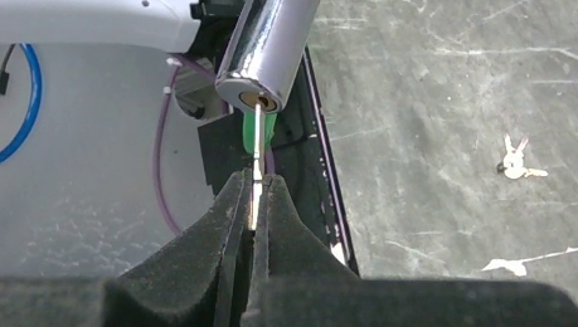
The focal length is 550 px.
Question: Range to the spot at (198, 105)?
A. 0.579 m B. 0.247 m C. 0.378 m
Answer: A

Question: What's the distance to the spot at (455, 152) from the camera position?
A. 0.698 m B. 1.006 m C. 0.484 m D. 1.450 m
Answer: C

Question: Tell me which of the spot at (514, 18) and the spot at (52, 118) is more distant from the lens.
A. the spot at (514, 18) B. the spot at (52, 118)
Answer: B

Question: What's the distance to the spot at (392, 30) from the camera position?
A. 0.353 m B. 0.526 m
Answer: B

Question: What's the depth of the spot at (529, 209) in this frame?
A. 0.453 m B. 0.866 m
Answer: A

Question: Could you tell me how far apart the spot at (529, 209) and the spot at (451, 179) really are?
A. 0.036 m B. 0.066 m
Answer: B

Question: distance camera the spot at (451, 179)
A. 1.950 m B. 0.969 m C. 3.926 m D. 0.481 m
Answer: D

Question: How far is the spot at (198, 105) to the spot at (392, 30)?
A. 0.215 m B. 0.135 m C. 0.343 m
Answer: A

